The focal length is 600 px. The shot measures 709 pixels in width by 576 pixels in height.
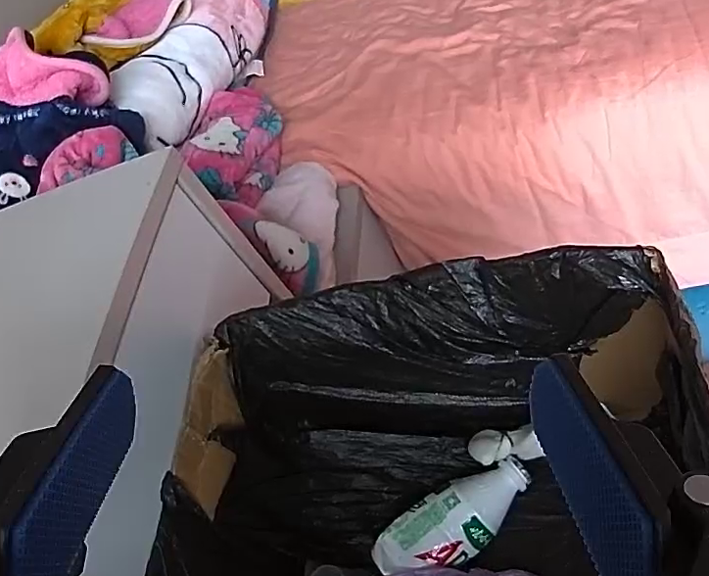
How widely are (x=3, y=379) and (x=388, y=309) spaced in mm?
265

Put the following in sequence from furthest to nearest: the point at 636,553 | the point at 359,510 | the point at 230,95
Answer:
1. the point at 230,95
2. the point at 359,510
3. the point at 636,553

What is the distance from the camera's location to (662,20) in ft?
2.345

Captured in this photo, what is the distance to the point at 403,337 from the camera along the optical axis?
0.404m

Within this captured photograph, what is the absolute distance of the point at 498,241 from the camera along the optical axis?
85.2 centimetres

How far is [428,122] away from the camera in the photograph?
790 millimetres

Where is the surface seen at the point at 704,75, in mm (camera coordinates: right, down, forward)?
(459, -259, 650)

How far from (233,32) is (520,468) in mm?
798

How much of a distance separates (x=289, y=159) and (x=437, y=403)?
1.595 ft

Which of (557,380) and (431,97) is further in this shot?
(431,97)

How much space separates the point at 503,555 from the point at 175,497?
0.848 ft

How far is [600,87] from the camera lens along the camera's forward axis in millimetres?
707

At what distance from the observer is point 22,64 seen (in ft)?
1.961

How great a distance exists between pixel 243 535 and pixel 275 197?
1.494 ft

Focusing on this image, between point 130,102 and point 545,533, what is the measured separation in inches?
26.85

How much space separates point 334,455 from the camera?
0.507m

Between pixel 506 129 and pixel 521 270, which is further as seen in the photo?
pixel 506 129

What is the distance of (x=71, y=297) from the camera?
374 millimetres

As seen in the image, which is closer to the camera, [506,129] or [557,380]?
[557,380]

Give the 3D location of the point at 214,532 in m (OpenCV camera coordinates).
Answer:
(-0.096, 0.174, 0.392)

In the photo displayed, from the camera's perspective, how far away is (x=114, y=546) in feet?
1.028

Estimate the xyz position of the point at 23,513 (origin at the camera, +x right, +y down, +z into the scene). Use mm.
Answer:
(-47, 34, 73)

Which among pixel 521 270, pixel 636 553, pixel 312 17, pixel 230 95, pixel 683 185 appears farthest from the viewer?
pixel 312 17
